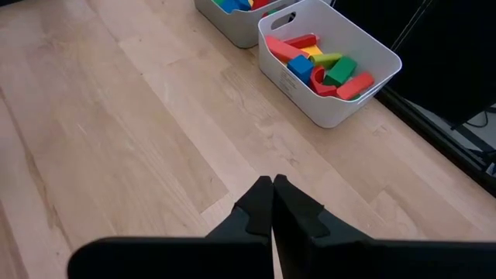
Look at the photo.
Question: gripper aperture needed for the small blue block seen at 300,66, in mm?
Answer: 35 millimetres

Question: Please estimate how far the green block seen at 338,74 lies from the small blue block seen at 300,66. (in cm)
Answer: 7.9 centimetres

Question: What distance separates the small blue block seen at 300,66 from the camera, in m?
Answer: 0.371 metres

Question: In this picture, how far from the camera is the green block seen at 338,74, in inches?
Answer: 16.1 inches

